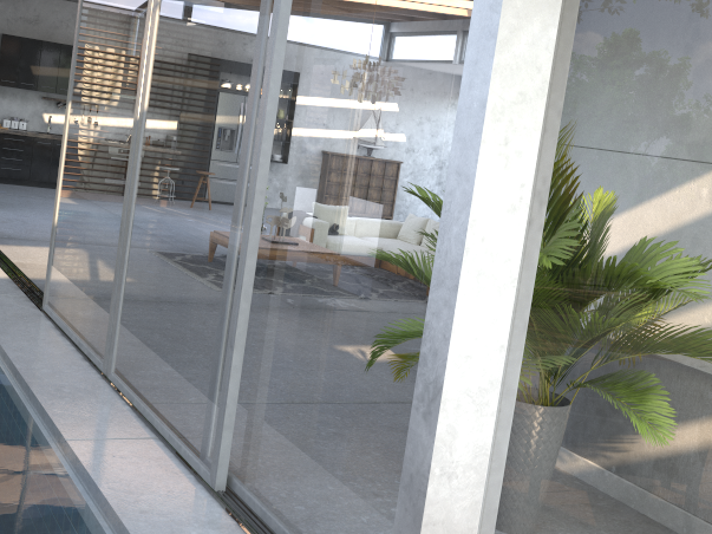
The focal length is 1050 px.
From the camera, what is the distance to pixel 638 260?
3383mm

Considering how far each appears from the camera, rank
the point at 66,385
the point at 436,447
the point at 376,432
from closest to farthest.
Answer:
the point at 436,447, the point at 376,432, the point at 66,385

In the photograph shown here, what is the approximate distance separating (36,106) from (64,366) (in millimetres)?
11772

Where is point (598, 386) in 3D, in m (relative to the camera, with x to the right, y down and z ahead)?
(0.79, 0.39, 3.40)

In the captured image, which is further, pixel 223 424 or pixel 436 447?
pixel 223 424

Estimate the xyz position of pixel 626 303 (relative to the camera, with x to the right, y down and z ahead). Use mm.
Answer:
(883, 118, 3391)

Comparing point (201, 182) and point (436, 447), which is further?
point (201, 182)

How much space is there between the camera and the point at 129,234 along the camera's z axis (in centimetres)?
596

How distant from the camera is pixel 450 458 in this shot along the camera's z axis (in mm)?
3102

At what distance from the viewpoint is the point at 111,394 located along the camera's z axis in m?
5.84

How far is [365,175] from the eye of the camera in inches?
147

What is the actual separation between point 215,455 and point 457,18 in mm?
2253

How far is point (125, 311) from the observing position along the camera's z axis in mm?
5923

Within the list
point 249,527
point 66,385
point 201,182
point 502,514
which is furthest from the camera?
point 66,385

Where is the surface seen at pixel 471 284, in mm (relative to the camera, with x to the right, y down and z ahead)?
(336, 49, 3024)

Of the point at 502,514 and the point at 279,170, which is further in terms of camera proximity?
the point at 279,170

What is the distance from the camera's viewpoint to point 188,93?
17.2ft

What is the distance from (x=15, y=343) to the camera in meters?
6.67

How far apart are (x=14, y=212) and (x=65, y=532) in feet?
32.1

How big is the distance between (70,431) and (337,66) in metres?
2.31

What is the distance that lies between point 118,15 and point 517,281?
423cm

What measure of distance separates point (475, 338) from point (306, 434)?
3.86ft

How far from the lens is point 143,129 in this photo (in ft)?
19.3
